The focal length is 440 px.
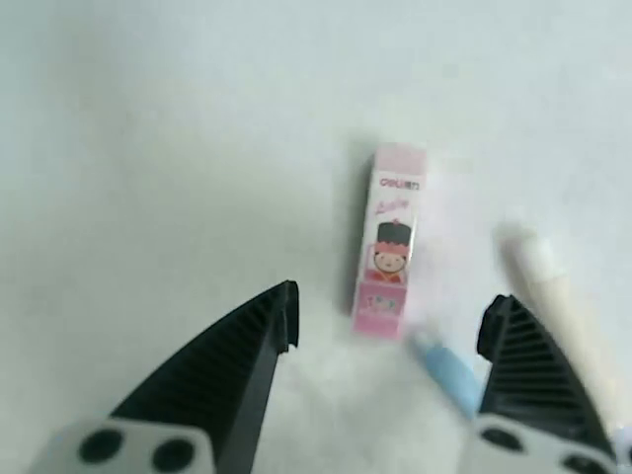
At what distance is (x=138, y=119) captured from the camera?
0.176 m

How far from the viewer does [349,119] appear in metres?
0.165

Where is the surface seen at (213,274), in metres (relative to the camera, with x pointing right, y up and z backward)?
(-0.044, -0.015, -0.178)

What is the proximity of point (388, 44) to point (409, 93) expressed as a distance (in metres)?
0.019

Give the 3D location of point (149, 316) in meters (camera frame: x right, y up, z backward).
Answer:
(-0.072, -0.033, -0.184)

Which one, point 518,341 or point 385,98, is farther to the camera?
point 385,98

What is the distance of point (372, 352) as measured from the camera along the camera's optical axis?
0.175m

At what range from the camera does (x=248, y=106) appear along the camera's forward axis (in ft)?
0.560

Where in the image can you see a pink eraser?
(390, 242)

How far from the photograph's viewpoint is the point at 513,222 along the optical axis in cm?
16.6

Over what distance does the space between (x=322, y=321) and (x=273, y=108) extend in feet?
0.278

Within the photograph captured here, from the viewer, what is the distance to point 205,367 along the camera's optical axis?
99mm

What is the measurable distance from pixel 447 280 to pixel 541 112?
0.227 feet

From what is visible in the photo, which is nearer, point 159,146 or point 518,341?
point 518,341

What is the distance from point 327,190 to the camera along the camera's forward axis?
170 millimetres

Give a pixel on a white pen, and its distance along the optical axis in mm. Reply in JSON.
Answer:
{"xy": [538, 268], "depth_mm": 164}

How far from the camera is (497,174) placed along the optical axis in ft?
0.529
